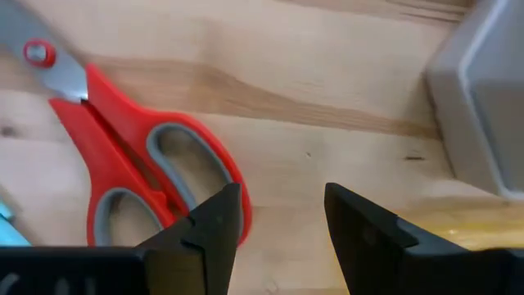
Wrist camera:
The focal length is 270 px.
If the red scissors seen at (115, 129) slid a bit leftward in the camera's view, would the room between it and the gripper become larger or smaller? -> larger
Which is nearer the right edge of the frame, the teal pen seen at (13, 234) or the red scissors seen at (115, 129)? -> the red scissors
If a gradient fades the image to black at its bottom edge, which of the red scissors seen at (115, 129) or the teal pen seen at (13, 234) would be dimmed more? -> the teal pen
